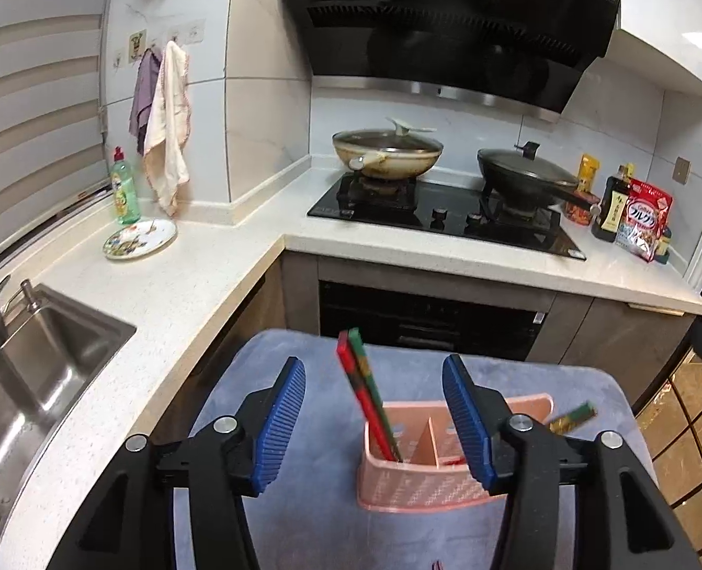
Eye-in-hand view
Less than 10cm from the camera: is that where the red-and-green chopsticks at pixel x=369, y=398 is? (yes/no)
no
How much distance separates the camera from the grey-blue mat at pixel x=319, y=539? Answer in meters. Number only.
0.268
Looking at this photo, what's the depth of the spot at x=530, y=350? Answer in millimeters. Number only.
790
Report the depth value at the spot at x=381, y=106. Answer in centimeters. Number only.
104.2
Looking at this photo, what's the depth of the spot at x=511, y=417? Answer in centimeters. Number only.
7.4
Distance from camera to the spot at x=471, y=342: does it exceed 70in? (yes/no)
no
